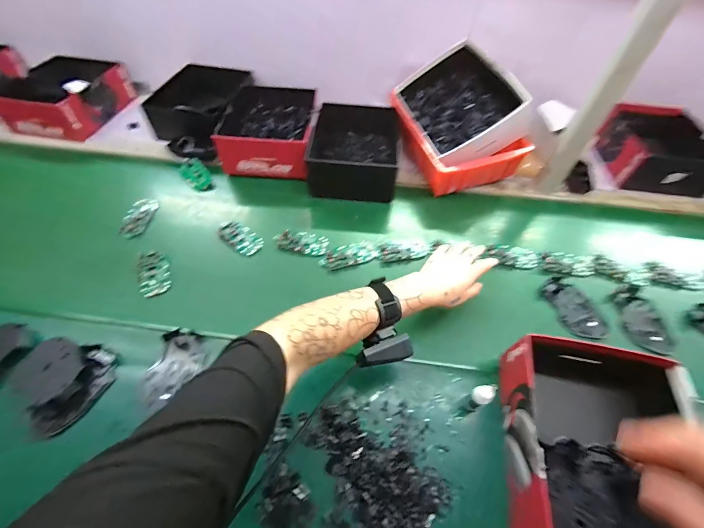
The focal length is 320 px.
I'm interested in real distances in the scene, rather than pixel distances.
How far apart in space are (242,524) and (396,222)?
575 millimetres

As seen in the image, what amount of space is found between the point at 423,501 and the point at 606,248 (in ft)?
3.73

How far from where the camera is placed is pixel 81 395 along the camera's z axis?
435 millimetres

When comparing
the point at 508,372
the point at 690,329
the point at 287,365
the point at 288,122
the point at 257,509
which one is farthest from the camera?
the point at 288,122

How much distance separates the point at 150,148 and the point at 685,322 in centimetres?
114.8

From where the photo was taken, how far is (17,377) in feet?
1.45

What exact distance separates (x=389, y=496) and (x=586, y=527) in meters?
0.22

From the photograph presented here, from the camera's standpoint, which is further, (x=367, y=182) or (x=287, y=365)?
(x=367, y=182)

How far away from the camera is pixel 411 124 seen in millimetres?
694

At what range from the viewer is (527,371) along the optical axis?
39.8cm

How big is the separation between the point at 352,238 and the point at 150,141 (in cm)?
57.2

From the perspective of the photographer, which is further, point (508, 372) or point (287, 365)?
point (508, 372)

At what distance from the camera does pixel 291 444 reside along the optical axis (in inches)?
16.35

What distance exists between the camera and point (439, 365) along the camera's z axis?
19.48 inches

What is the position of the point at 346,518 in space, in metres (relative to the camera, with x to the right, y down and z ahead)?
(-0.006, 0.293, 0.371)

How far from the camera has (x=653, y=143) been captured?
81.7cm

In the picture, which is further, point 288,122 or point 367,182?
point 288,122

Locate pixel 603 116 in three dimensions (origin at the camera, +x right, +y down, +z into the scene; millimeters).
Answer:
(440, -259, 564)

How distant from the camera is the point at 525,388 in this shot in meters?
0.39

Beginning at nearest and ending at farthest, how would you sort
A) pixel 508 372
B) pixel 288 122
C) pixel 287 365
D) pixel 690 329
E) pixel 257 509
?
pixel 287 365 < pixel 257 509 < pixel 508 372 < pixel 690 329 < pixel 288 122

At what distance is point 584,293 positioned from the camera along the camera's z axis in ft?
1.87

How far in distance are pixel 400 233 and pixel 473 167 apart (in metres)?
0.20

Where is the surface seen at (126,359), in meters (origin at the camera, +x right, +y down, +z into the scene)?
(-0.330, 0.140, 0.472)
